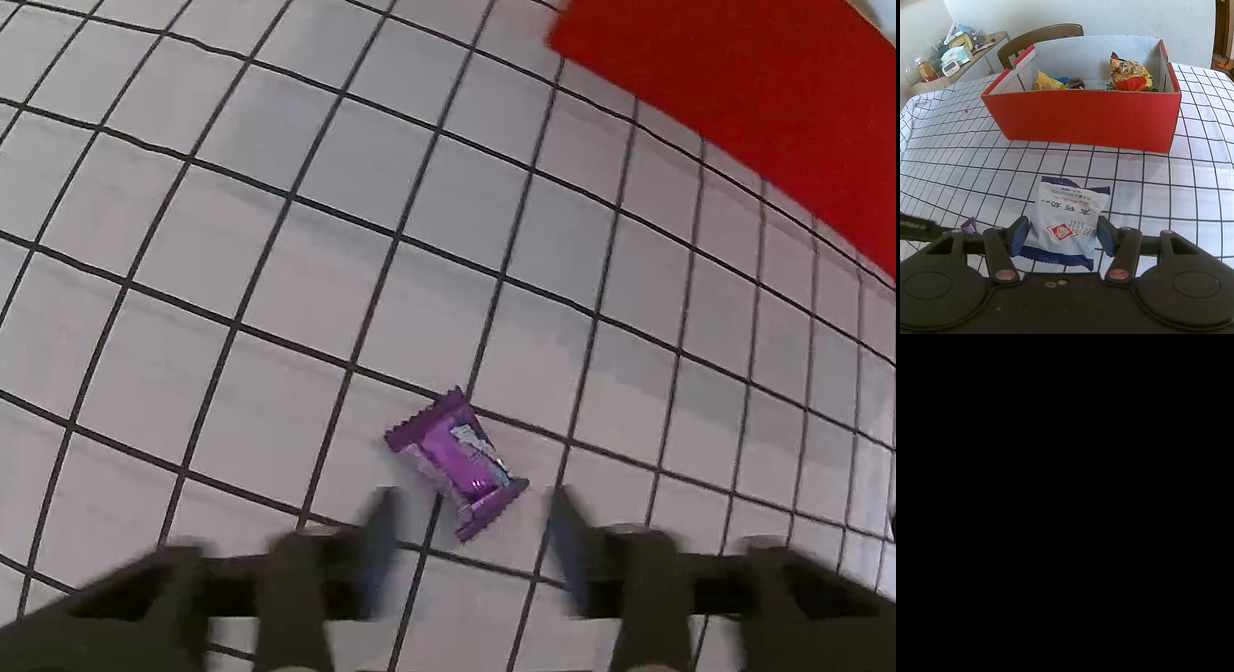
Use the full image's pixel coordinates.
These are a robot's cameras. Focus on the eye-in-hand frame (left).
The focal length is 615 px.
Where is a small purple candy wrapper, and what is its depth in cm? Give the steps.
Position in the image: (456, 460)
Edges: (419, 412), (497, 518)
Size in pixels = √((497 − 419)² + (518 − 412)²) = 132 px
Actual size ≈ 4.1 cm
Depth = focal length × actual size / size in pixels = 615 × 4.1 / 132 = 19.1 cm
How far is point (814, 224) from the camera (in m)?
0.280
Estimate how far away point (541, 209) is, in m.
0.224
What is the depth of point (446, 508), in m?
0.188
